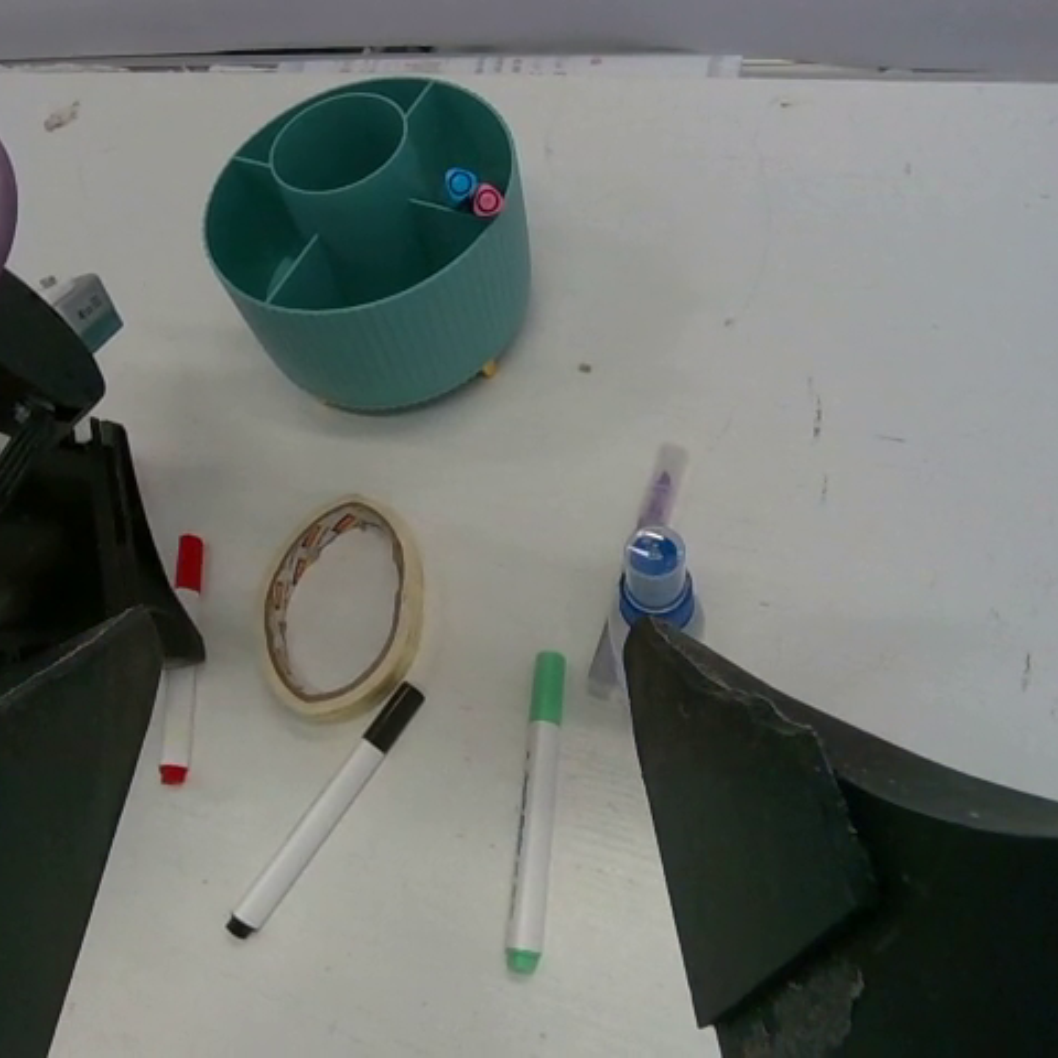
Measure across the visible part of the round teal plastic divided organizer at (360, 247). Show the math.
Actual span ≈ 14.3 cm
Edges: (311, 100), (454, 386)
Span in pixels = √((454 - 311)² + (386 - 100)²) = 320 px
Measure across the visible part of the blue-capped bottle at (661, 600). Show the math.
Actual span ≈ 2.6 cm
Edges: (613, 610), (692, 594)
Span in pixels = √((692 - 613)² + (610 - 594)²) = 81 px
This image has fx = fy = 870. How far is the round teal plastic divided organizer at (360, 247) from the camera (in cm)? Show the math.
Depth = focal length × actual span / span in pixels = 870 × 14.3 / 320 = 38.9 cm
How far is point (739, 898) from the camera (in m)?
0.10
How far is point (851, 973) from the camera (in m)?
0.07
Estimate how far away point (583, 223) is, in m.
0.48
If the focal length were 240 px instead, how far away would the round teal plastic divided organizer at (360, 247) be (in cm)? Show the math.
Depth = focal length × actual span / span in pixels = 240 × 14.3 / 320 = 10.7 cm
